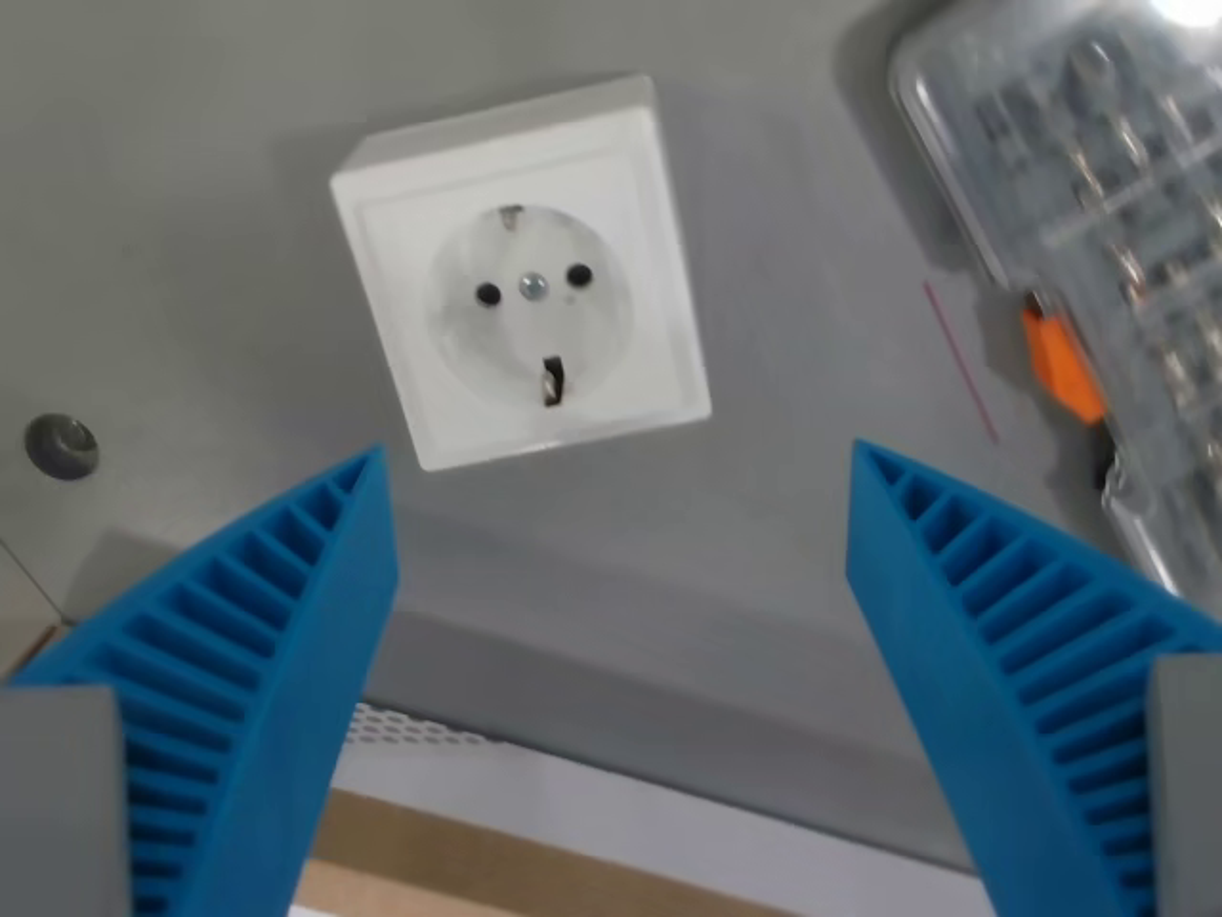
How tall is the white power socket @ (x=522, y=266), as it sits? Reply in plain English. It stands 50 mm high.
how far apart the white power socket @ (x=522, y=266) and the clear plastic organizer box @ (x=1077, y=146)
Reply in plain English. It comes to 116 mm.
